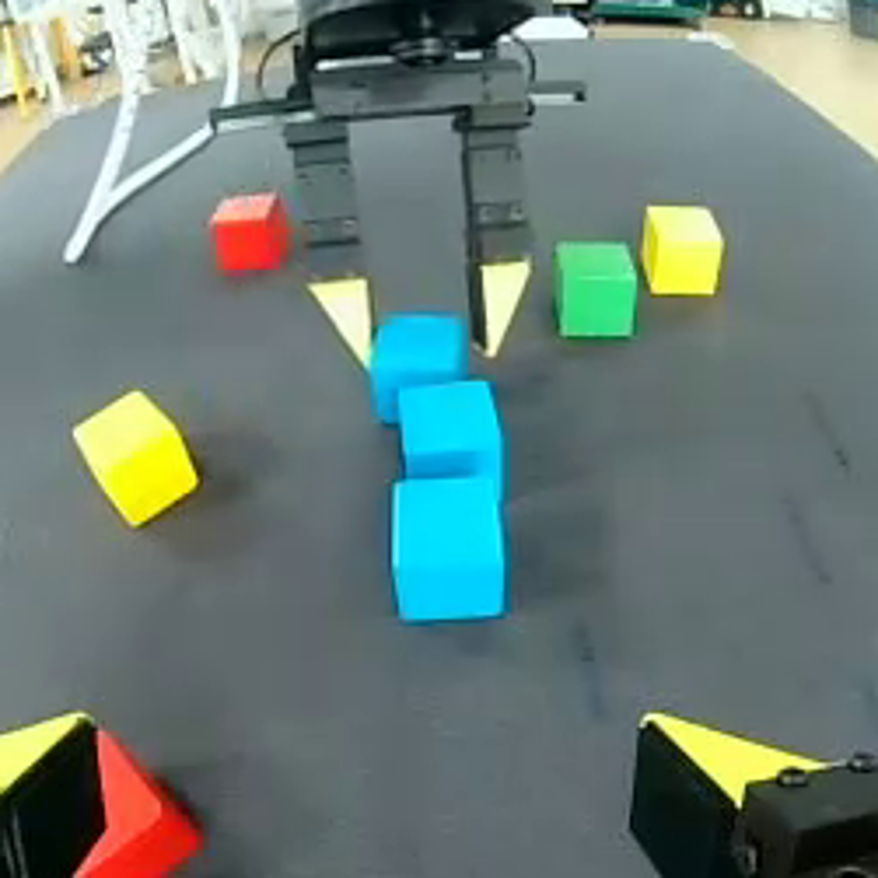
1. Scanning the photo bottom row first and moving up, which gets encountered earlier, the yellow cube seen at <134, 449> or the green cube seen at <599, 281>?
the yellow cube
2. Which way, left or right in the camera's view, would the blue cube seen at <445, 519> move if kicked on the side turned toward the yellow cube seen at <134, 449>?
right
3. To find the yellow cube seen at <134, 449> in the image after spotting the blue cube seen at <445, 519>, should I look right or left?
left
